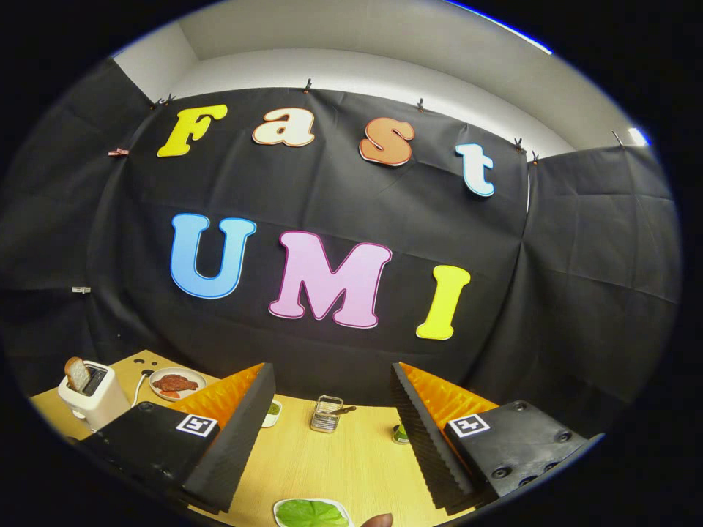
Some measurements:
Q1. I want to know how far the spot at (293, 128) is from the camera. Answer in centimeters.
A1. 74.7 cm from the camera.

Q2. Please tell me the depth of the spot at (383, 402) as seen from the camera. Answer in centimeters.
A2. 72.6 cm from the camera.

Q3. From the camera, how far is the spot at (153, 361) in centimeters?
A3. Maybe 60.3 cm.

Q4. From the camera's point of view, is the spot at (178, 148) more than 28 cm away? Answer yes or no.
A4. Yes

